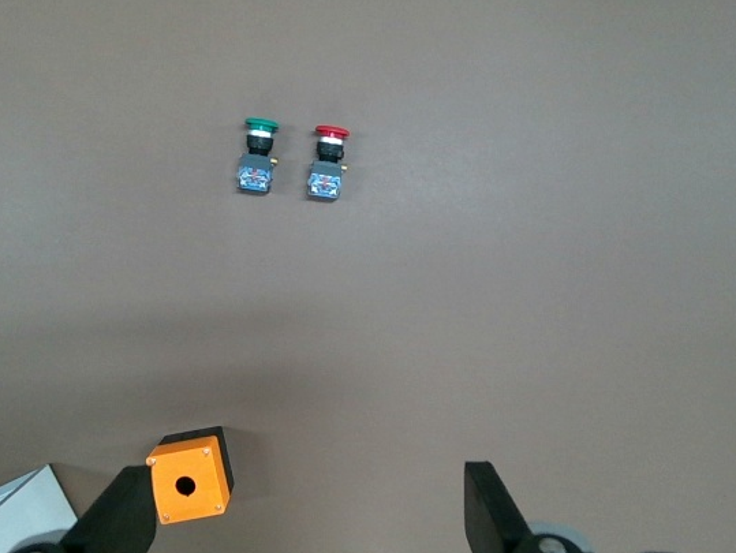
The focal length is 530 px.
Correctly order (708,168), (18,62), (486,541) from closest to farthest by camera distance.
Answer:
(486,541)
(18,62)
(708,168)

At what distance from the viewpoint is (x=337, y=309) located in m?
0.621

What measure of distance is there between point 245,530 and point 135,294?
1.043 feet

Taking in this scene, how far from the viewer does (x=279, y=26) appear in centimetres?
58.4

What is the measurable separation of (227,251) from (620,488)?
562 mm

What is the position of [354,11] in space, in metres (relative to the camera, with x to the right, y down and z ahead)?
(-0.016, -0.295, 0.588)

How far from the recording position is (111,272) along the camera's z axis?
1.964ft

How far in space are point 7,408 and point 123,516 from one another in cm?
61.3

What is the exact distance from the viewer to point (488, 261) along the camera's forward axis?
2.058 ft

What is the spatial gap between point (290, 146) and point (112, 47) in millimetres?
225

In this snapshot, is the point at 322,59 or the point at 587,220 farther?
the point at 587,220

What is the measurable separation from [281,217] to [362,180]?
102mm

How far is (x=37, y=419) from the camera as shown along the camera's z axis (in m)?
0.608

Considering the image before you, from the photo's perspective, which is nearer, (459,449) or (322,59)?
(322,59)

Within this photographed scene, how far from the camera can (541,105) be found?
2.011ft

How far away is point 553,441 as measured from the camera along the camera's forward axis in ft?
2.143

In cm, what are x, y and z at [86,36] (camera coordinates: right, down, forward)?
(-31.3, -26.8, 57.1)

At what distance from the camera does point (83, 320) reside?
1.974 feet

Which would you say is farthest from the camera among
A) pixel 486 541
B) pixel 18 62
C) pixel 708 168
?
pixel 708 168

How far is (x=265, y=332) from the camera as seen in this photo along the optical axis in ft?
2.027

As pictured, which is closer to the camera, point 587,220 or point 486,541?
point 486,541

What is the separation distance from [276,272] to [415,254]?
0.163 meters

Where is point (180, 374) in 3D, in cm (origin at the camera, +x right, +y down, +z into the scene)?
(-22.2, 11.7, 61.5)
